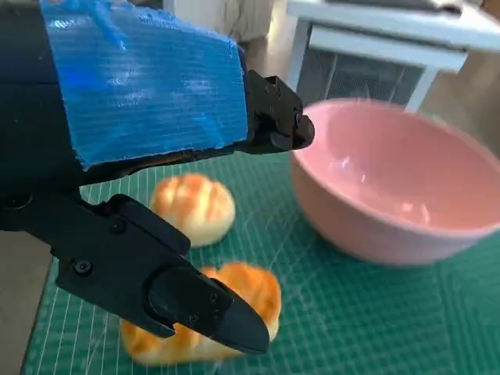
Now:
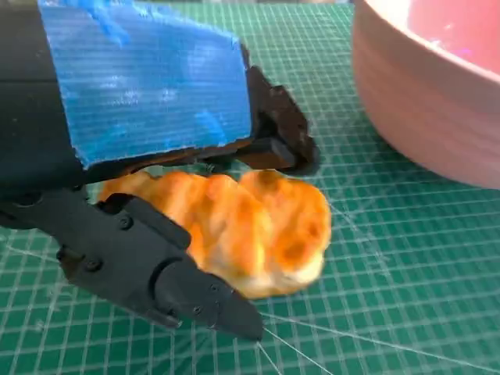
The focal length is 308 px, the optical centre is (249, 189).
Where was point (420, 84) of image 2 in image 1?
[323, 212]
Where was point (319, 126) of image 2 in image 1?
[268, 226]
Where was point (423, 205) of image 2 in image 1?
[342, 282]
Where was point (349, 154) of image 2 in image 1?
[290, 246]
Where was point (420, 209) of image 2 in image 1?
[341, 285]
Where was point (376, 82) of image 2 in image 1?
[300, 204]
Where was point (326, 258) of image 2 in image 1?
[277, 329]
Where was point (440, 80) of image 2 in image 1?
[331, 212]
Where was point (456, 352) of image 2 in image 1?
out of view
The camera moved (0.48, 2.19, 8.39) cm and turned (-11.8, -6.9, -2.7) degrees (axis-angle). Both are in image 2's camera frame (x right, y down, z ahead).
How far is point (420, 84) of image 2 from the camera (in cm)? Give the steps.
Match in image 1: (323, 212)
Lens distortion: small
Without the rotation = (323, 212) rotated by (11.8, 6.9, 2.7) degrees = (364, 152)
Parallax in y = 152 − 84 = 68 px
Pixels from centre = 152 − 189 = -37 px
Depth = (focal length × move down − pixels from centre × move ahead) / parallax = (308 × 2.19 − (-37) × 8.39) / 68 = (674.52 − (-310.43)) / 68 = 984.95 / 68 = 14.5 cm
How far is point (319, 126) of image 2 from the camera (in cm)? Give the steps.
Match in image 1: (268, 226)
Lens distortion: small
Without the rotation = (268, 226) rotated by (11.8, 6.9, 2.7) degrees = (305, 164)
Parallax in y = 164 − 126 = 38 px
Pixels from centre = 164 − 189 = -25 px
Depth = (focal length × move down − pixels from centre × move ahead) / parallax = (308 × 2.19 − (-25) × 8.39) / 38 = (674.52 − (-209.75)) / 38 = 884.27 / 38 = 23.3 cm
